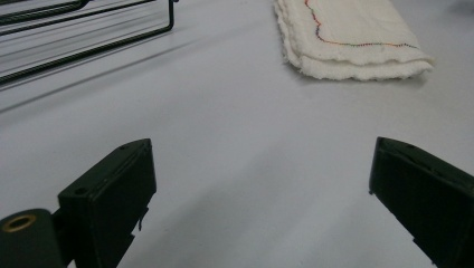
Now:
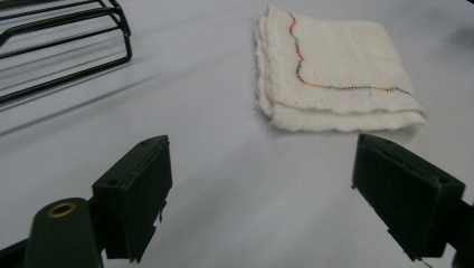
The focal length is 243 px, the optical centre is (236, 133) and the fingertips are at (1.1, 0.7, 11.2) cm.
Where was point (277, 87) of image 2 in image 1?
[302, 43]
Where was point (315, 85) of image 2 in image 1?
[334, 42]
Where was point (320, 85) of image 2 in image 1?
[338, 42]
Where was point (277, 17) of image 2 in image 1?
out of view
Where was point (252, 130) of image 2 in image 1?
[282, 80]
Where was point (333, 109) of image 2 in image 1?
[352, 61]
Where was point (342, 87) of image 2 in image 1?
[357, 44]
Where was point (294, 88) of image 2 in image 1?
[316, 45]
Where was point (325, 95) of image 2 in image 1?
[344, 50]
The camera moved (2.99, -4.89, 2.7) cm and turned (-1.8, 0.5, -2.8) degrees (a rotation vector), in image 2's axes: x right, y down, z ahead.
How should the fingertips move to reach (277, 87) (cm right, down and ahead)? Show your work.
Match in image 1: (302, 43)
Lens distortion: small
With the camera's turn undone = (302, 43) rotated by (1.8, -0.5, 2.8) degrees = (305, 38)
Shift in y = 38 - 87 = -49 px
Pixels from centre = 38 - 133 = -95 px
Depth = (focal length * move down - pixels from centre * move ahead) / shift = (243 * (-4.89) - (-95) * 2.7) / (-49) = (-1188.27 - (-256.5)) / (-49) = -931.77 / (-49) = 19.0 cm
Right of the camera = (x - centre x) * depth / focal length = (277 - 236) * 19.0 / 243 = 3.2 cm
Down from the camera = (y - centre y) * depth / focal length = (87 - 133) * 19.0 / 243 = -3.6 cm
From the fingertips = (right, down, depth) - fingertips = (3.2, -3.6, 19.0) - (1.1, 0.7, 11.2) = (2.1, -4.3, 7.8) cm
Is that point where the fingertips would close? no
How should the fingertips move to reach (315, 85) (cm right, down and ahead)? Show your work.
Match in image 1: (334, 42)
Lens distortion: small
With the camera's turn undone = (334, 42) rotated by (1.8, -0.5, 2.8) degrees = (337, 38)
Shift in y = 38 - 85 = -47 px
Pixels from centre = 38 - 133 = -95 px
Depth = (focal length * move down - pixels from centre * move ahead) / shift = (243 * (-4.89) - (-95) * 2.7) / (-47) = (-1188.27 - (-256.5)) / (-47) = -931.77 / (-47) = 19.8 cm
Right of the camera = (x - centre x) * depth / focal length = (315 - 236) * 19.8 / 243 = 6.4 cm
Down from the camera = (y - centre y) * depth / focal length = (85 - 133) * 19.8 / 243 = -3.9 cm
From the fingertips = (right, down, depth) - fingertips = (6.4, -3.9, 19.8) - (1.1, 0.7, 11.2) = (5.3, -4.6, 8.6) cm
Is that point where the fingertips would close? no
